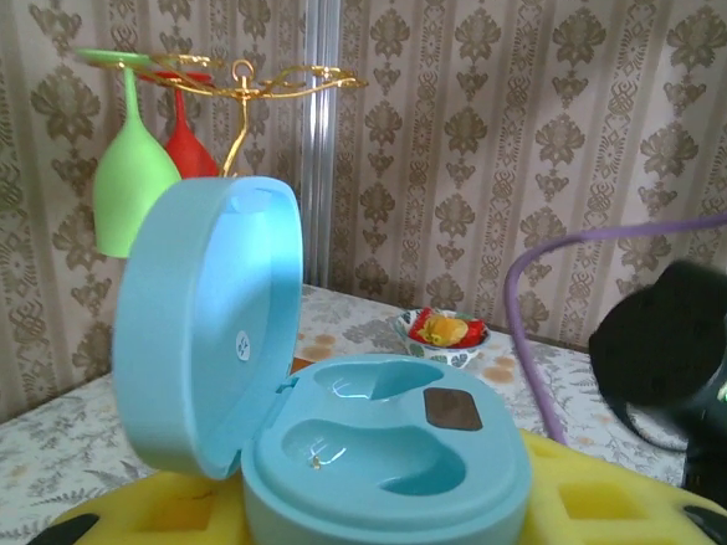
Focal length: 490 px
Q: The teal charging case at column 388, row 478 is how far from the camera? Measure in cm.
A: 6.6 cm
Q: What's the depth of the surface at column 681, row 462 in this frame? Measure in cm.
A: 47.0 cm
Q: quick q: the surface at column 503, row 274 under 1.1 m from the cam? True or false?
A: True
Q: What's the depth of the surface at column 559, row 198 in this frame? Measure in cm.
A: 71.1 cm
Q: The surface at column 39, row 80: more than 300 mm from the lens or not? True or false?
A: True
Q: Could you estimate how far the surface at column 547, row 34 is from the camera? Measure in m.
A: 0.668 m
